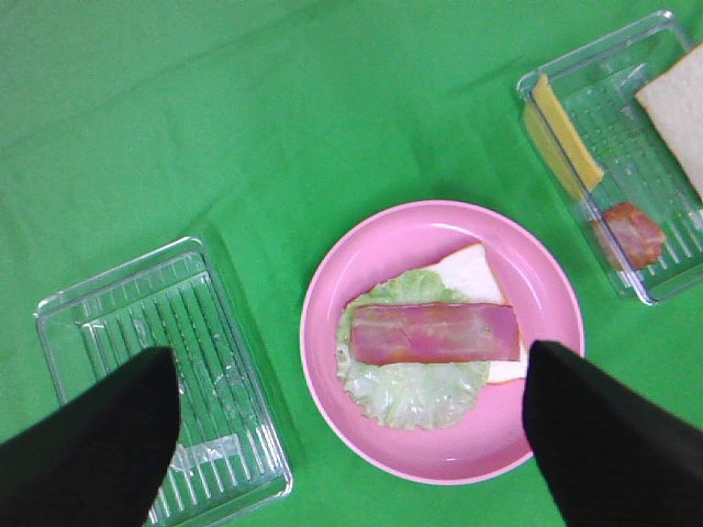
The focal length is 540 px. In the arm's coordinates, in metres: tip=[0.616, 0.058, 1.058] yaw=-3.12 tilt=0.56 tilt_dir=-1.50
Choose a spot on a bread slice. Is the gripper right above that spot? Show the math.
Bread slice: pixel (672, 99)
Spot straight below the gripper: (352, 357)
Gap right in the image ≈ 0.250 m
Gap up in the image ≈ 0.204 m
Image right, in the arm's axes = (cos(yaw), sin(yaw)) = (cos(-3.12), sin(-3.12)) = (-1.000, -0.022)
Image up, in the arm's axes = (-sin(yaw), cos(yaw)) = (0.022, -1.000)
Move = gap right × image right + gap up × image up = 0.250 × (-1.000, -0.022) + 0.204 × (0.022, -1.000) = (-0.246, -0.209) m
Target = tip + move = (0.616, 0.058) + (-0.246, -0.209) = (0.370, -0.151) m
Length of the move = √((-0.246)² + (-0.209)²) = 0.323 m
Lined up (within 0.02 m)? 0.323 ≥ 0.02, so no
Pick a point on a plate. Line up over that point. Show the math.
Plate: pixel (406, 236)
Spot straight below the gripper: (352, 357)
Gap right in the image ≈ 0.043 m
Gap up in the image ≈ 0.097 m
Image right, in the arm's axes = (cos(yaw), sin(yaw)) = (cos(-3.12), sin(-3.12)) = (-1.000, -0.022)
Image up, in the arm's axes = (-sin(yaw), cos(yaw)) = (0.022, -1.000)
Move = gap right × image right + gap up × image up = 0.043 × (-1.000, -0.022) + 0.097 × (0.022, -1.000) = (-0.041, -0.098) m
Target = tip + move = (0.616, 0.058) + (-0.041, -0.098) = (0.575, -0.040) m
Length of the move = √((-0.041)² + (-0.098)²) = 0.106 m
Already lined up (within 0.02 m)? 0.106 ≥ 0.02, so no
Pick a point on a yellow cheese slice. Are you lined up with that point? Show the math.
Yellow cheese slice: pixel (553, 112)
Spot straight below the gripper: (352, 357)
Gap right in the image ≈ 0.145 m
Gap up in the image ≈ 0.179 m
Image right, in the arm's axes = (cos(yaw), sin(yaw)) = (cos(-3.12), sin(-3.12)) = (-1.000, -0.022)
Image up, in the arm's axes = (-sin(yaw), cos(yaw)) = (0.022, -1.000)
Move = gap right × image right + gap up × image up = 0.145 × (-1.000, -0.022) + 0.179 × (0.022, -1.000) = (-0.141, -0.182) m
Target = tip + move = (0.616, 0.058) + (-0.141, -0.182) = (0.475, -0.124) m
Length of the move = √((-0.141)² + (-0.182)²) = 0.230 m
Lined up (within 0.02 m)? 0.230 ≥ 0.02, so no
